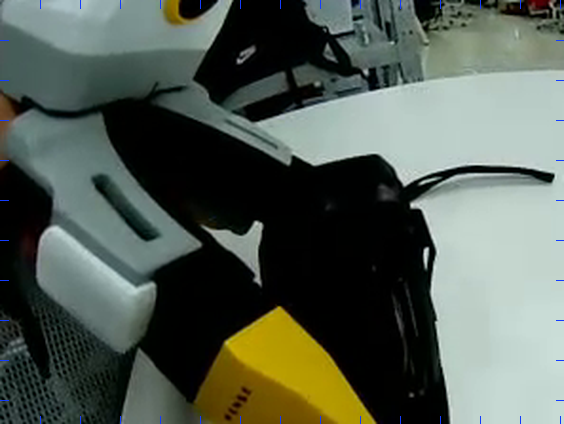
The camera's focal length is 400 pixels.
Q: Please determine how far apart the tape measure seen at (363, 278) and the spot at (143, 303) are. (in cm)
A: 5.3
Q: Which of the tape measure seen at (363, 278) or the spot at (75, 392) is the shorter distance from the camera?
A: tape measure seen at (363, 278)
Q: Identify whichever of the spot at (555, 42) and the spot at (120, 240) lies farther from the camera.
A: spot at (555, 42)
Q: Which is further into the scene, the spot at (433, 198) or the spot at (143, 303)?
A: spot at (433, 198)
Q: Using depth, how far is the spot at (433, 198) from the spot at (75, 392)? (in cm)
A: 24.0
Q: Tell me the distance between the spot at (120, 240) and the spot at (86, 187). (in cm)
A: 2.0
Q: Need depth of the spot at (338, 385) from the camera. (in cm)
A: 8.5
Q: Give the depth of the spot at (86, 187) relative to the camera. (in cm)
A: 9.3
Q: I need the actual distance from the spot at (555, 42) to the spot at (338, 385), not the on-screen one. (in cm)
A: 430.5
